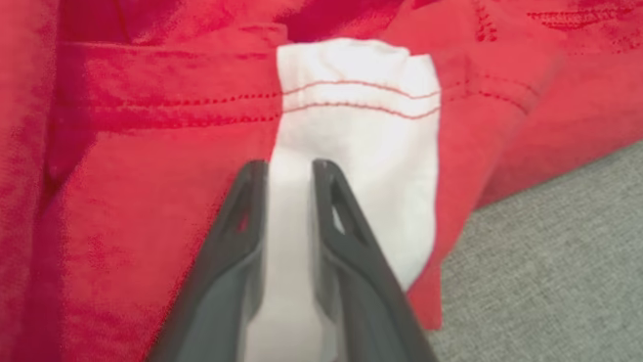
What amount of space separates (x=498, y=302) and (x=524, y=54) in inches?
2.98

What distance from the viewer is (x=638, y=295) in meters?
0.161

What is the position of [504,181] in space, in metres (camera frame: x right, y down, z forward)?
(0.058, 0.000, 0.157)

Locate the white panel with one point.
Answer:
(364, 106)

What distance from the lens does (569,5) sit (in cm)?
18.4

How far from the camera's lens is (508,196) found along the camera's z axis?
0.537ft

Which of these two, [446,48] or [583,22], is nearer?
[446,48]

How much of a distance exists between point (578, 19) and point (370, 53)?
9.7 cm

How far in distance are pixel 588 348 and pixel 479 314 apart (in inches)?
1.36

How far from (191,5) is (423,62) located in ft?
0.251

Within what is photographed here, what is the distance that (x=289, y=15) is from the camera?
0.157 metres

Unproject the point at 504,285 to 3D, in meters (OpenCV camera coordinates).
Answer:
(0.055, 0.031, 0.152)

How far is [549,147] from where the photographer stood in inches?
6.27

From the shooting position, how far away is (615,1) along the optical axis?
0.186 m

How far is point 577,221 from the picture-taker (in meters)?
0.167

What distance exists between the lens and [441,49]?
0.148 m
